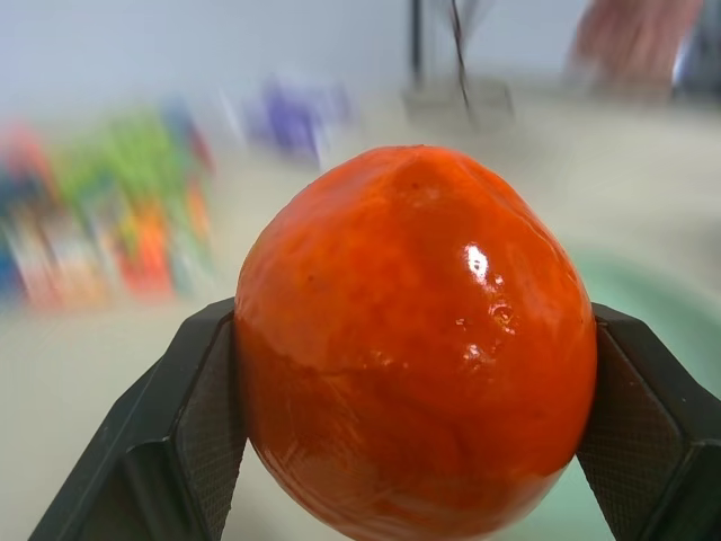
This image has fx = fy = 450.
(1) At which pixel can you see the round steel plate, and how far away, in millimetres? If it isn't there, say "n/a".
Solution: n/a
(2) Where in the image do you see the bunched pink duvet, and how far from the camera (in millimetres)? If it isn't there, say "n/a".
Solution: n/a
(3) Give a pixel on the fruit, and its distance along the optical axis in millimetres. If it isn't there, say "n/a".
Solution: x=417, y=345, 60 mm
